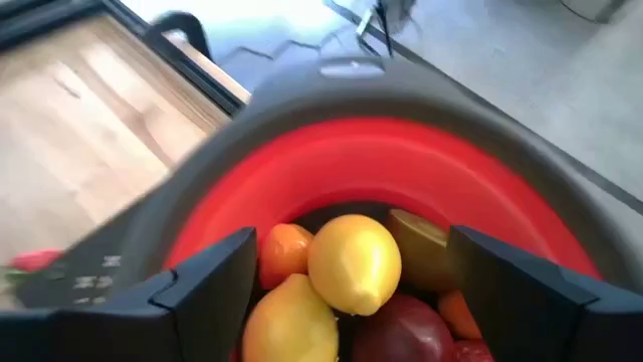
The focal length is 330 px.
Estimate how far the kiwi at 422,246 sits to the left or right of the gripper tips. (in mm) Digits only. Use signs: + is right.
=> 36
how far ahead of the gripper tips is the red bowl at 300,176 along its axis
(in mm) Digits only.
=> 63
In this picture, the red bowl at 300,176 is left of the gripper or right?
=> left
Tell me the up/down offset of the yellow lemon at 354,263 relative to the end effector's line of sight in the wrist image. (in mm) Digits only. Count down as positive.
=> 22
Please report the up or down distance, in the wrist camera image, between the gripper's pointing line and the kiwi at 422,246. (in mm) Digits only. Count down as positive.
=> 31
how far is the yellow lemon at 354,263 in front of gripper along the direction its pointing
(in mm) Digits only.
=> 16
